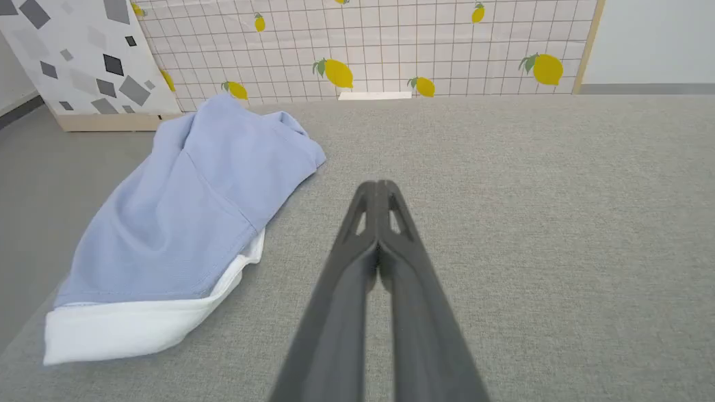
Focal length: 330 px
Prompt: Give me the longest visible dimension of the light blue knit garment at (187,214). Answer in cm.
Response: Measured end to end, the light blue knit garment at (187,214) is approximately 25.4 centimeters.

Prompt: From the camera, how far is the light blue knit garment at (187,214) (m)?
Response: Looking through the camera, the light blue knit garment at (187,214) is about 0.242 meters away.

